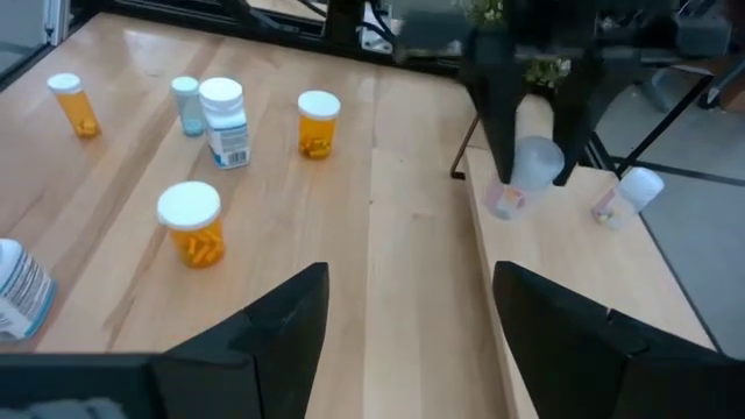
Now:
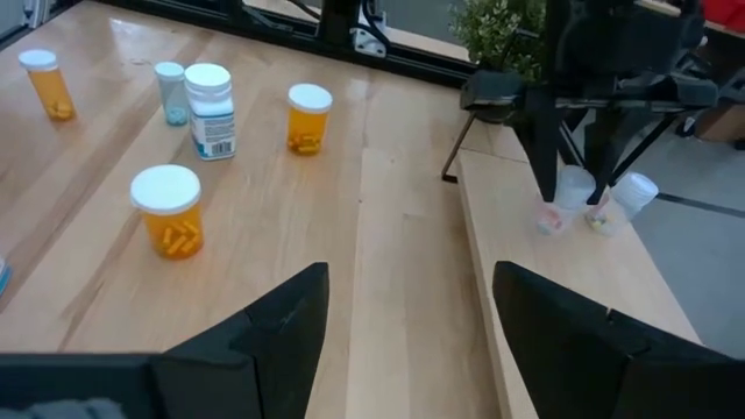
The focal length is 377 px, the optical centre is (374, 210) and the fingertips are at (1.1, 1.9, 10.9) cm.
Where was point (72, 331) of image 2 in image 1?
[113, 340]
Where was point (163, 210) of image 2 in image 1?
[187, 226]
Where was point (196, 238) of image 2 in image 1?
[218, 246]
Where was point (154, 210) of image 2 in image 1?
[179, 226]
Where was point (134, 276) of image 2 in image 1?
[164, 285]
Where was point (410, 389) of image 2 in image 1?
[423, 386]
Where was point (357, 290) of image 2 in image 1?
[370, 291]
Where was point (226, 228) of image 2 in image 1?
[245, 235]
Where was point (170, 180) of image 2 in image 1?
[192, 197]
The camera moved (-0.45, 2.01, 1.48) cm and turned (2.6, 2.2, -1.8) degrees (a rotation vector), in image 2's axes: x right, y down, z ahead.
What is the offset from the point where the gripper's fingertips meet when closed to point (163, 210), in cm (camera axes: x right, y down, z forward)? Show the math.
In image 1: (187, 226)
Lens distortion: small
With the camera's turn undone = (187, 226) rotated by (-2.6, -2.2, 1.8) degrees = (167, 237)
Disparity in y = 237 - 210 = 27 px
Pixels from centre = 237 - 210 = 27 px
Depth = (focal length * move down - pixels from centre * move ahead) / disparity = (377 * 2.01 - 27 * 1.48) / 27 = (757.77 - 39.96) / 27 = 717.81 / 27 = 26.6 cm
Right of the camera = (x - centre x) * depth / focal length = (163 - 374) * 26.6 / 377 = -14.9 cm
Down from the camera = (y - centre y) * depth / focal length = (210 - 210) * 26.6 / 377 = 0.0 cm
Offset = (right, down, depth) - fingertips = (-14.9, 0.0, 26.6) - (1.1, 1.9, 10.9) = (-16.0, -1.9, 15.7) cm
Between the fingers? no
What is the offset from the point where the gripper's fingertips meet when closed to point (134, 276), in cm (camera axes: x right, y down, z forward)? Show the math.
In image 1: (164, 285)
Lens distortion: small
With the camera's turn undone = (164, 285) rotated by (-2.6, -2.2, 1.8) degrees = (140, 298)
Disparity in y = 298 - 276 = 22 px
Pixels from centre = 298 - 210 = 88 px
Depth = (focal length * move down - pixels from centre * move ahead) / disparity = (377 * 2.01 - 88 * 1.48) / 22 = (757.77 - 130.24) / 22 = 627.53 / 22 = 28.5 cm
Right of the camera ~ -18.3 cm
Down from the camera ~ 5.0 cm
Offset = (right, down, depth) - fingertips = (-18.3, 5.0, 28.5) - (1.1, 1.9, 10.9) = (-19.4, 3.1, 17.6) cm
Between the fingers? no
